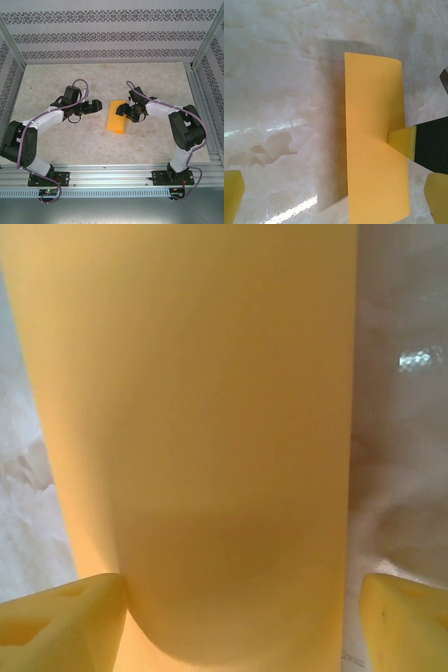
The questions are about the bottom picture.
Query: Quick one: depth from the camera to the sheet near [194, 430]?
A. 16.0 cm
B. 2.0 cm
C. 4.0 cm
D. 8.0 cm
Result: D.
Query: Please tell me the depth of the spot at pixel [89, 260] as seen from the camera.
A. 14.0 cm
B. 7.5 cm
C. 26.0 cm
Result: B.
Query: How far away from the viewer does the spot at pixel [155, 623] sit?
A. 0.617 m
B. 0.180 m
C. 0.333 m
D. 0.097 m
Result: D.
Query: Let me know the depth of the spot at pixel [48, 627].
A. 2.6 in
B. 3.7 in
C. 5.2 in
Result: A.
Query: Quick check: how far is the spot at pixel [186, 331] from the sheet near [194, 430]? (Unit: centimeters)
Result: 2.0 cm
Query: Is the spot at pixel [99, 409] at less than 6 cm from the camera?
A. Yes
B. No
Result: B.
